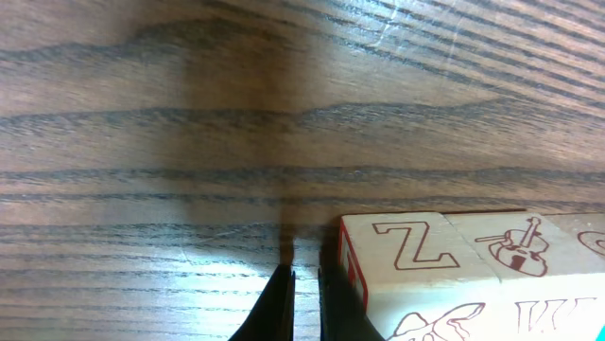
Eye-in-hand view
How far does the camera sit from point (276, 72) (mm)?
72 mm
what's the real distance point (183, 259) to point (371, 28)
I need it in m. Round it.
0.08 m
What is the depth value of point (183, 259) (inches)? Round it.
4 in
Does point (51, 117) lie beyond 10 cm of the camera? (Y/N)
N
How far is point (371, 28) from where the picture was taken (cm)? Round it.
7 cm
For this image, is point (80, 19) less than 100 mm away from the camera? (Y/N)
Y
